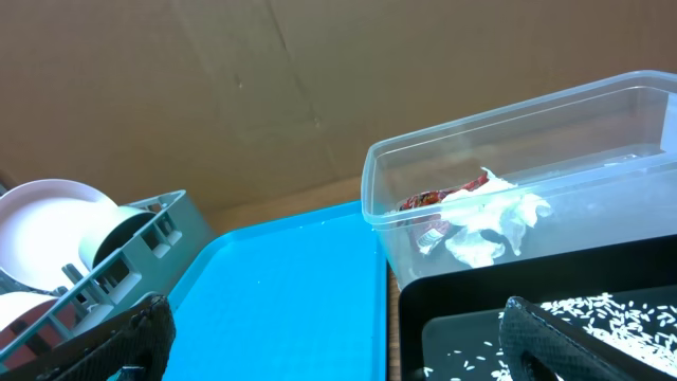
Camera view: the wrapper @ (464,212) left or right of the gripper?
right

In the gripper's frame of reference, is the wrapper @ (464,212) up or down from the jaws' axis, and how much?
down 0.060m

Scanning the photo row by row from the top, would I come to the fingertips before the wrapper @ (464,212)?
no

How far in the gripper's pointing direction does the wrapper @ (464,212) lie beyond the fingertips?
roughly 0.172m

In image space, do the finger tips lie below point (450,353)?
no

